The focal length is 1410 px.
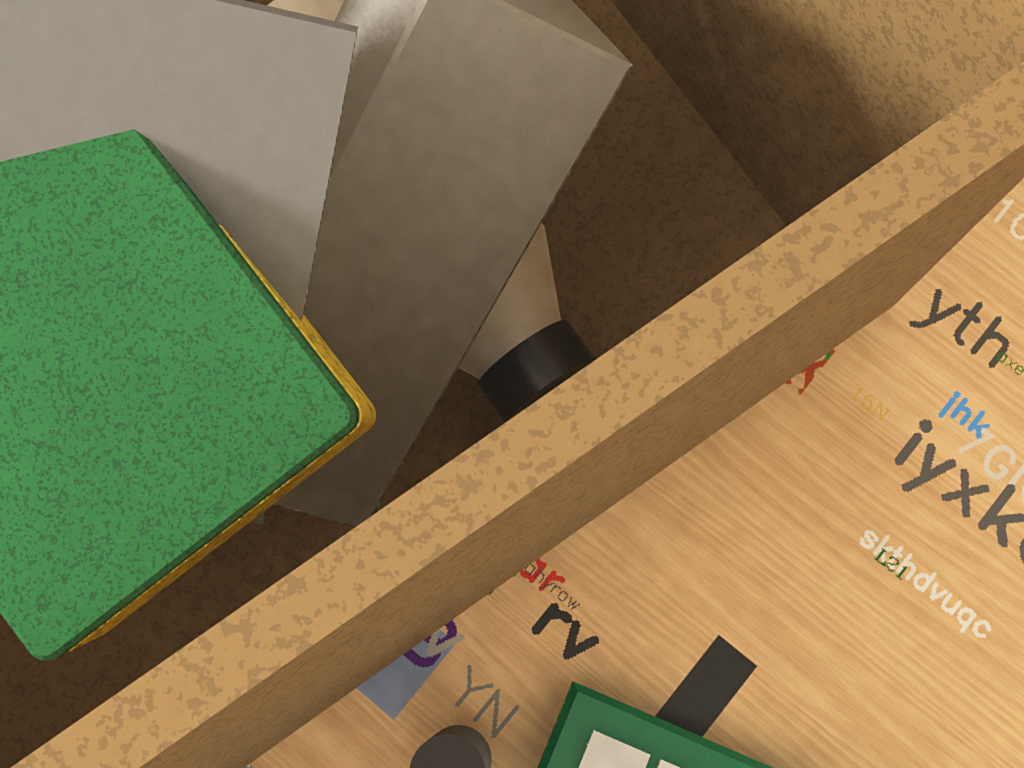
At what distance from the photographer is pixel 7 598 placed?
247mm

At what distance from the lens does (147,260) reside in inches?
9.72

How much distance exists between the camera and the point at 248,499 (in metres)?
0.246

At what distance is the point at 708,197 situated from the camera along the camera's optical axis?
41.2 centimetres

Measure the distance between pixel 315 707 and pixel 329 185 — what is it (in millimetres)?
137

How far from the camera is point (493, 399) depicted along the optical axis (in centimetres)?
37.1

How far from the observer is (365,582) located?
226 mm

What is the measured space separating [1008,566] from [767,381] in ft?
0.327

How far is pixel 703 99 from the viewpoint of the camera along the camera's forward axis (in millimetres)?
406

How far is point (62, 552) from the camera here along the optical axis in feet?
0.809

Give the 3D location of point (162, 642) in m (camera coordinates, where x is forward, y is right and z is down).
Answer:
(0.389, -0.096, 0.071)

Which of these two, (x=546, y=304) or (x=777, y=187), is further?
(x=777, y=187)

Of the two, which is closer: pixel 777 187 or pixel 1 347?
pixel 1 347

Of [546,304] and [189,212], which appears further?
[546,304]

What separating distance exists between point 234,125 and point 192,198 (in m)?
0.015

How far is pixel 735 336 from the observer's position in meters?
0.233

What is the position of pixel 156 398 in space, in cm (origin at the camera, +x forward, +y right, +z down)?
(24.6, -6.2, 0.3)

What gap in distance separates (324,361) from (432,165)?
2.41 inches

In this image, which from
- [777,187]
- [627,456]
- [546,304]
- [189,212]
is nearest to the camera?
[189,212]

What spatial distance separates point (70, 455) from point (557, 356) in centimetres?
14.8

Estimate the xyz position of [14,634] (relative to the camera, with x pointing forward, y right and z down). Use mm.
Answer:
(390, -137, 69)

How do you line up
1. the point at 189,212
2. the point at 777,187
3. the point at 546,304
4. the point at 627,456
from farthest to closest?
the point at 777,187, the point at 546,304, the point at 627,456, the point at 189,212

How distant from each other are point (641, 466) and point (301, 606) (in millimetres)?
128
